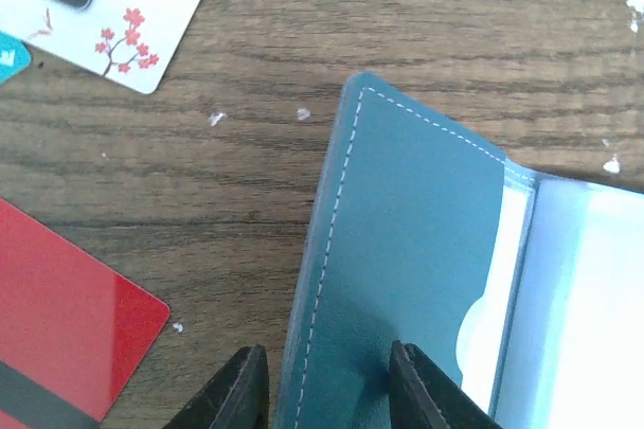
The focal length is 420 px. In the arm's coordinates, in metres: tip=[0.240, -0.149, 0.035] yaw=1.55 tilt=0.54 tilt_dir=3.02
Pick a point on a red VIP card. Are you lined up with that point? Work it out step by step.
Red VIP card: at (71, 328)
Spot straight below the gripper: (328, 369)
Offset right in the picture: about -0.072 m
Offset up in the picture: about 0.007 m
Picture right, in the arm's axes = (cos(yaw), sin(yaw)) = (cos(1.55), sin(1.55)) = (0.021, 1.000)
Picture up, in the arm's axes = (-sin(yaw), cos(yaw)) = (-1.000, 0.021)
Move = offset right * picture right + offset up * picture up = -0.072 * (0.021, 1.000) + 0.007 * (-1.000, 0.021) = (-0.009, -0.072) m
New position = tip + move = (0.240, -0.149) + (-0.009, -0.072) = (0.231, -0.221) m
Length of the move = sqrt((-0.009)^2 + (-0.072)^2) = 0.073 m
Lined up (within 0.02 m)? 0.073 >= 0.02, so no
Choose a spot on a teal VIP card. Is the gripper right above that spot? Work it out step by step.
Teal VIP card: at (5, 55)
Spot straight below the gripper: (328, 369)
Offset right in the picture: about -0.094 m
Offset up in the picture: about 0.086 m
Picture right, in the arm's axes = (cos(yaw), sin(yaw)) = (cos(1.55), sin(1.55)) = (0.021, 1.000)
Picture up, in the arm's axes = (-sin(yaw), cos(yaw)) = (-1.000, 0.021)
Move = offset right * picture right + offset up * picture up = -0.094 * (0.021, 1.000) + 0.086 * (-1.000, 0.021) = (-0.088, -0.092) m
New position = tip + move = (0.240, -0.149) + (-0.088, -0.092) = (0.152, -0.241) m
Length of the move = sqrt((-0.088)^2 + (-0.092)^2) = 0.127 m
Lined up (within 0.02 m)? 0.127 >= 0.02, so no
